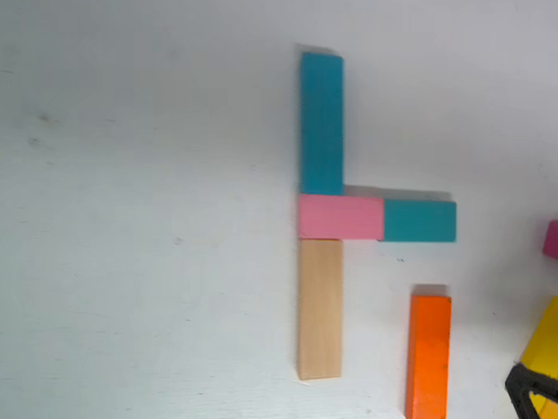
- how far is point (1, 16) from point (384, 382) in real life
Roughly is fine.
- 32 cm
- What's the depth to point (486, 212)? Roughly is fine.
- 30 cm
- Measure the straight-line distance from point (10, 380) to point (195, 268). Roughly is fine.
- 11 cm
- Range to point (298, 344)? Roughly is fine.
- 28 cm
- At what distance from the camera does point (384, 382) appear? Roughly is fine.
- 28 cm
- How far away from the viewer does point (181, 29) sit? Roughly is fine.
- 29 cm
- What is the depth value of point (1, 16)? Roughly is fine.
- 28 cm
- I want to know how far point (10, 380) is from the camera. Roughly is fine.
- 26 cm
